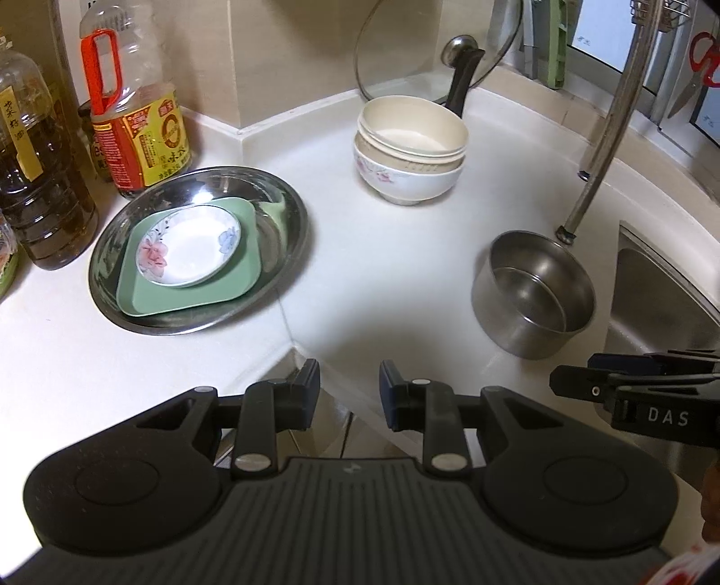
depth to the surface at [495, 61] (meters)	0.497
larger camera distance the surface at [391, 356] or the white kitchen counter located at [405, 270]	white kitchen counter located at [405, 270]
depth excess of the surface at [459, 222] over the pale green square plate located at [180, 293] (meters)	0.097
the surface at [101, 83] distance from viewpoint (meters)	0.228
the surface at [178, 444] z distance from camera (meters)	0.060
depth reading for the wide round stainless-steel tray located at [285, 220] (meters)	0.301
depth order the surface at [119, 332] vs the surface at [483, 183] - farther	surface at [483, 183]
